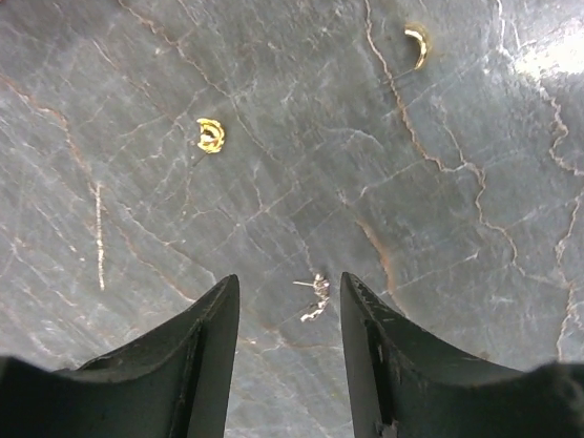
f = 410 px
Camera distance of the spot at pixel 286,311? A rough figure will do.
183 millimetres
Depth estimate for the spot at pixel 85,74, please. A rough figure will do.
157 millimetres
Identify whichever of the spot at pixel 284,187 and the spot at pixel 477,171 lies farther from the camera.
the spot at pixel 284,187
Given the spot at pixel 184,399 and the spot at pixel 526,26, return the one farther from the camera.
the spot at pixel 526,26
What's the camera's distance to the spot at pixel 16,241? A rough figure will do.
223 millimetres
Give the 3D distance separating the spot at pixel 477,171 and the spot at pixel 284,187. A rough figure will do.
66 millimetres
